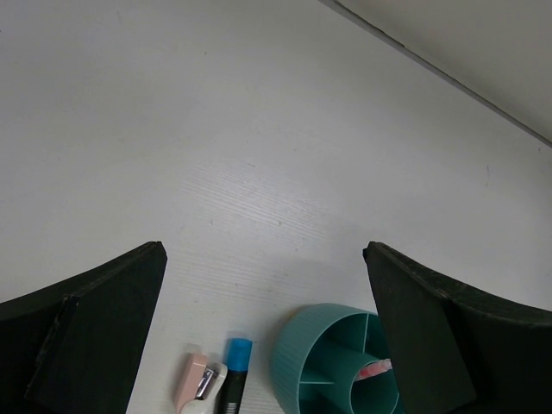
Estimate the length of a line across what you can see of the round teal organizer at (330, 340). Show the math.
Actual span ≈ 12.0 cm
Edges: (272, 358), (379, 358)
Span in pixels = 379 - 272 = 107 px
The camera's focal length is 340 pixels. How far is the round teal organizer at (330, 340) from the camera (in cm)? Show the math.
Distance = focal length · actual span / span in pixels = 340 · 12.0 / 107 = 38.1 cm
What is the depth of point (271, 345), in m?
0.415
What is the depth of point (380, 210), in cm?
50.4
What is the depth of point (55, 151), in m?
0.339
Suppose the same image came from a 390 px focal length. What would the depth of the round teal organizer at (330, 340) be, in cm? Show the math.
Distance = focal length · actual span / span in pixels = 390 · 12.0 / 107 = 43.7 cm
